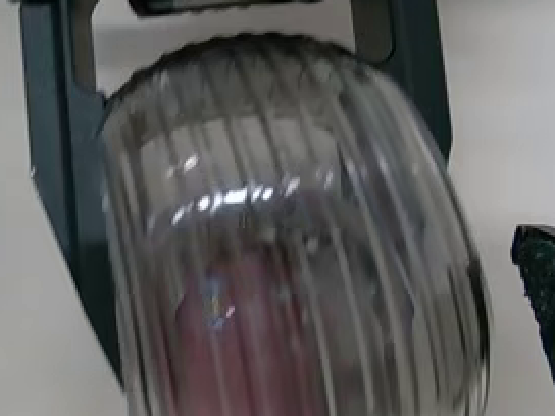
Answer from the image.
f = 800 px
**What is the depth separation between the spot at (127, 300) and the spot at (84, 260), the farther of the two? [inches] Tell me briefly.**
About 1.1 inches.

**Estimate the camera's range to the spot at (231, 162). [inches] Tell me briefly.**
Estimated at 3.9 inches.

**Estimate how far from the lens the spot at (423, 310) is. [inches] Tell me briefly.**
3.8 inches.

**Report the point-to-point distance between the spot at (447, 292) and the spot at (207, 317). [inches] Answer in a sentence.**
That's roughly 1.1 inches.

